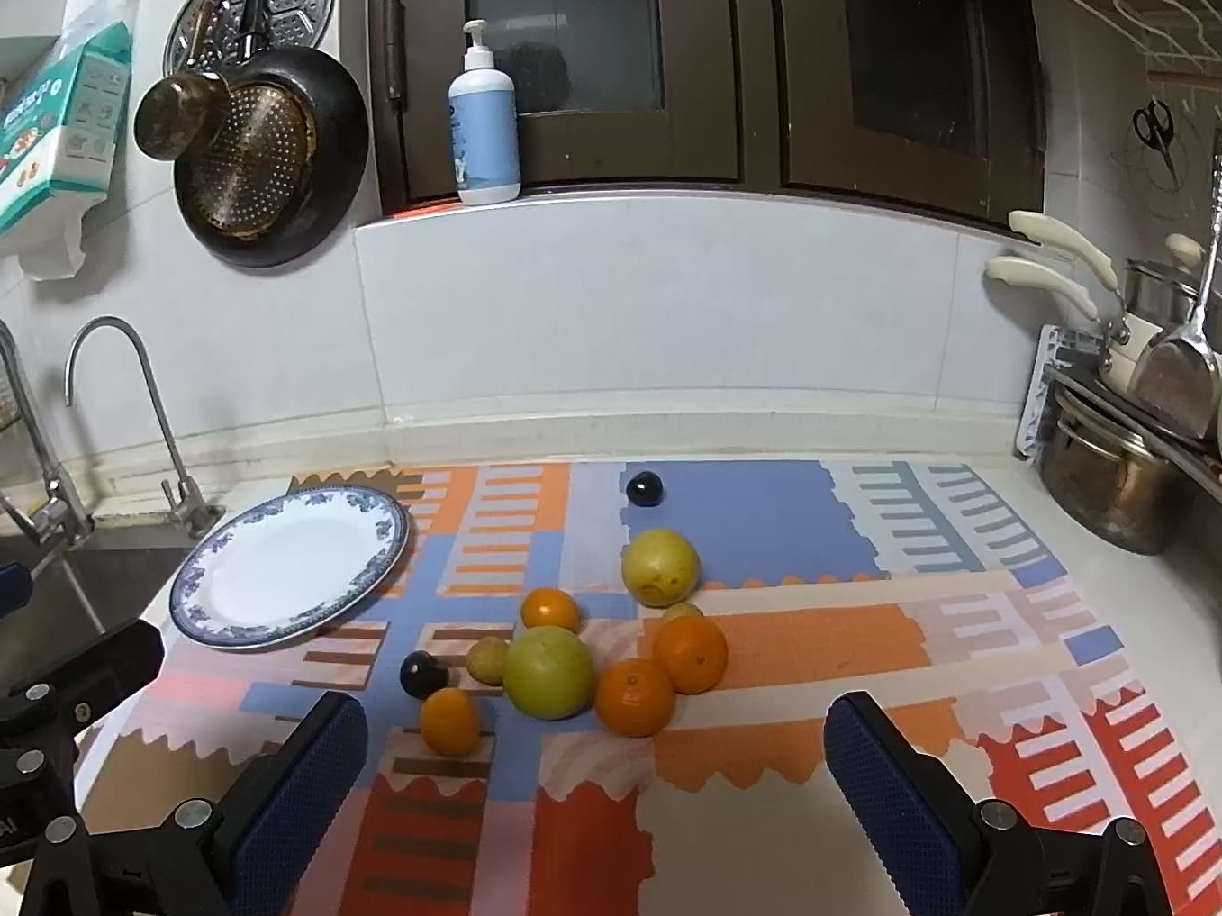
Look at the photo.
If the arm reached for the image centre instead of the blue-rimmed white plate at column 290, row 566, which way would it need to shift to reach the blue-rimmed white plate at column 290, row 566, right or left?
left
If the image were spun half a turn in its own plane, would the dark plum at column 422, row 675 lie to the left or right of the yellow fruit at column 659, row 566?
right
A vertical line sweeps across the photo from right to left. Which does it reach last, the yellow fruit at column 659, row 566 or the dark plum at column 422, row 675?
the dark plum
